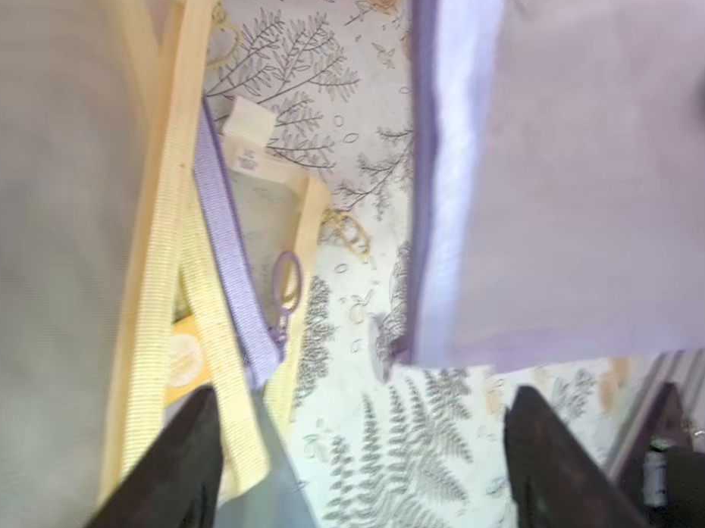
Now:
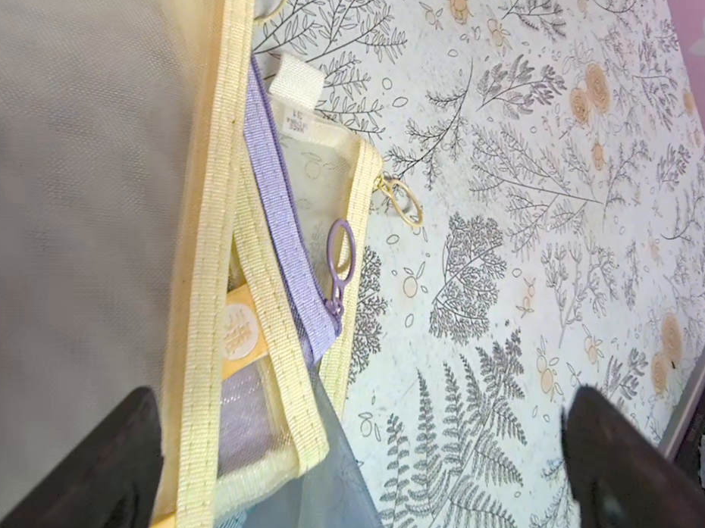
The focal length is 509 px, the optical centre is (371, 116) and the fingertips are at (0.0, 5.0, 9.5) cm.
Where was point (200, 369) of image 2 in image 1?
[144, 396]
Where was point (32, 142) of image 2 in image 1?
out of view
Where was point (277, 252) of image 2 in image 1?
[224, 284]
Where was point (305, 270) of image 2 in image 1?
[251, 300]
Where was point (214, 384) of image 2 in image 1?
[157, 410]
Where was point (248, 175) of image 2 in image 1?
[196, 213]
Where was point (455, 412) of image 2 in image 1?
[400, 433]
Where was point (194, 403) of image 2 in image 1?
[137, 427]
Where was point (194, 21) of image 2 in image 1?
[148, 72]
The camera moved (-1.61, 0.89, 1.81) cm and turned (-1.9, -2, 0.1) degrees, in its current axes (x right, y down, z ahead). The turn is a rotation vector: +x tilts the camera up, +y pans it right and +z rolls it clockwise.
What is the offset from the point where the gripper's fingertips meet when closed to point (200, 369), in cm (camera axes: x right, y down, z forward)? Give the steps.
Match in image 1: (144, 396)
Lens distortion: small
Without the rotation = (144, 396) rotated by (1.9, 2, -0.1) degrees = (169, 371)
Disparity in x = 169 - 200 = -31 px
Pixels from centre = 169 - 371 = -202 px
Depth = (focal length * move right - pixels from centre * move ahead) / disparity = (509 * (-1.61) - (-202) * 1.81) / (-31) = (-819.49 - (-365.62)) / (-31) = -453.87 / (-31) = 14.6 cm
Right of the camera ~ -4.9 cm
Down from the camera ~ 6.8 cm
Offset = (right, down, depth) - fingertips = (-4.9, 6.8, 14.6) - (0.0, 5.0, 9.5) = (-4.9, 1.8, 5.1) cm
Would the fingertips close on that exact spot? no
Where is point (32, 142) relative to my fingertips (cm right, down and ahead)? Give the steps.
Match in image 1: out of view, so can't triangulate
Estimated depth ~ 14.8 cm
Right of the camera = (x - centre x) * depth / focal length = (32 - 371) * 14.8 / 509 = -9.9 cm
Down from the camera = (y - centre y) * depth / focal length = (142 - 116) * 14.8 / 509 = 0.8 cm
Offset = (right, down, depth) - fingertips = (-9.9, 0.8, 14.8) - (0.0, 5.0, 9.5) = (-9.9, -4.2, 5.3) cm
Would the fingertips close on that exact spot? no
